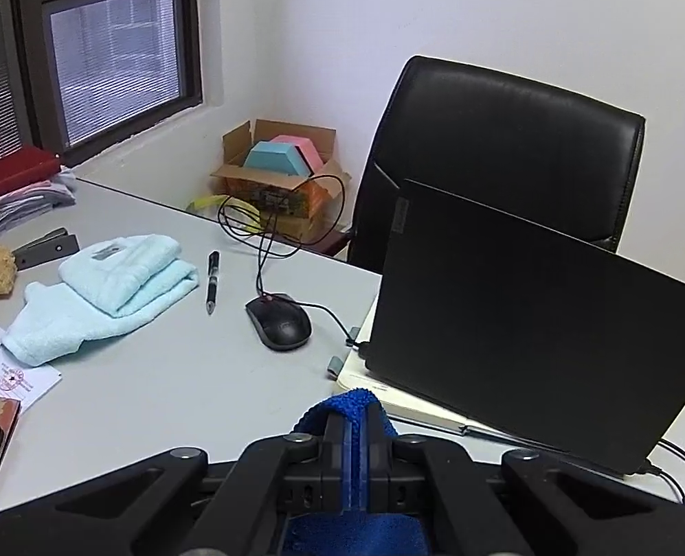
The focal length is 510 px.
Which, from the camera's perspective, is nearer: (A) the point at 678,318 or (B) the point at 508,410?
(A) the point at 678,318

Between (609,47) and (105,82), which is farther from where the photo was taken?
(105,82)

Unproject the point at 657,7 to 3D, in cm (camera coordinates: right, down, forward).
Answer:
(92.0, -80.8, 115.4)

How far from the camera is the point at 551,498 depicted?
0.071 meters

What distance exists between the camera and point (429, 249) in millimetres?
429

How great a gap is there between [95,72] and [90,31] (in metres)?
0.135

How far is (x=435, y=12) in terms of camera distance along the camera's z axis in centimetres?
148.9

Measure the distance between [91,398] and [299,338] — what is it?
254 mm

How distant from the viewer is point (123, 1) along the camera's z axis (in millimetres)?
1339

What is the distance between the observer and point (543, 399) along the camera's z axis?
442 mm

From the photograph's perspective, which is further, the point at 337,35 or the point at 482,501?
the point at 337,35

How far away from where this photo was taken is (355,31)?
1.646m

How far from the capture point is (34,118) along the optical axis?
1.196 m

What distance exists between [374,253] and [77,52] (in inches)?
42.58

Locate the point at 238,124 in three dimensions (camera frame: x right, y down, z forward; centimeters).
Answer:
(-40.2, -59.6, 191.0)

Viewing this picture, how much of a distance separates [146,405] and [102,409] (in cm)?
5.2

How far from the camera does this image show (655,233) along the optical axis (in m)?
1.529

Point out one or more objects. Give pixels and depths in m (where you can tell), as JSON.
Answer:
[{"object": "black laptop", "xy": [536, 342], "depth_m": 0.419}, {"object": "pen", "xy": [211, 282], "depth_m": 0.693}, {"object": "blue towel", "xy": [351, 401]}, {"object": "mouse", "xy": [279, 323], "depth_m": 0.605}]
